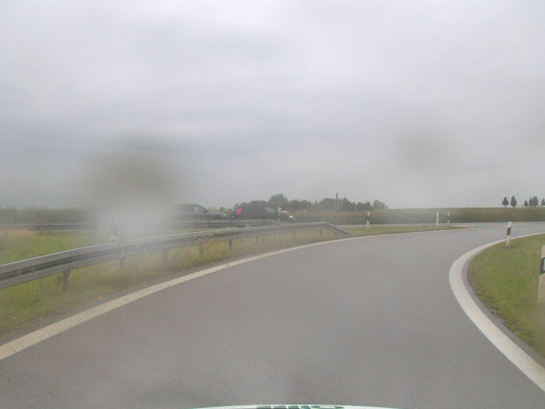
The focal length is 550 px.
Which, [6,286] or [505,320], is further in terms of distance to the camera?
[505,320]

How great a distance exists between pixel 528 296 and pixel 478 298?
0.80 m

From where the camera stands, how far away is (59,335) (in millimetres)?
5976

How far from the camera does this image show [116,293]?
871cm

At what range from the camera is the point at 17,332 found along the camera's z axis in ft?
20.0

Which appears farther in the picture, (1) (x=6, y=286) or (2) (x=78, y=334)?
(1) (x=6, y=286)

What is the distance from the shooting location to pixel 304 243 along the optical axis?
67.0 feet

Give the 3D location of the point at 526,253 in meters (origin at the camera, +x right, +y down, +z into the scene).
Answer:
(7.75, 1.42, 16.79)

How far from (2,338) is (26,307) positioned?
1964 millimetres

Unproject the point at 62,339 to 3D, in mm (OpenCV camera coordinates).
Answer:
(-2218, 1368, 5824)

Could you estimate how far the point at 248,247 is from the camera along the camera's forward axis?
16945 millimetres

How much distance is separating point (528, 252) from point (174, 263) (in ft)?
39.6

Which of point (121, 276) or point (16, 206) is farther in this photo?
point (16, 206)

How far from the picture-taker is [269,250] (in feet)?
56.8

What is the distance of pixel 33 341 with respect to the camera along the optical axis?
574 cm

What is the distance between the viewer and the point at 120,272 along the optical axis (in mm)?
10064

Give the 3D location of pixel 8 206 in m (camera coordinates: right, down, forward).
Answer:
(-19.08, 0.13, 39.67)

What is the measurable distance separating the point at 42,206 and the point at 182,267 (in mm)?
32120

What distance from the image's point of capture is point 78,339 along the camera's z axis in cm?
593

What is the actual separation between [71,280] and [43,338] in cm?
315

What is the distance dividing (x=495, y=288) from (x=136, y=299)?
21.6ft

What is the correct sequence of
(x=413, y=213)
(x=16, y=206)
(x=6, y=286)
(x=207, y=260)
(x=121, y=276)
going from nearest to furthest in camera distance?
(x=6, y=286)
(x=121, y=276)
(x=207, y=260)
(x=16, y=206)
(x=413, y=213)

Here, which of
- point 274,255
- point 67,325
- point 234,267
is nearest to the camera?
point 67,325
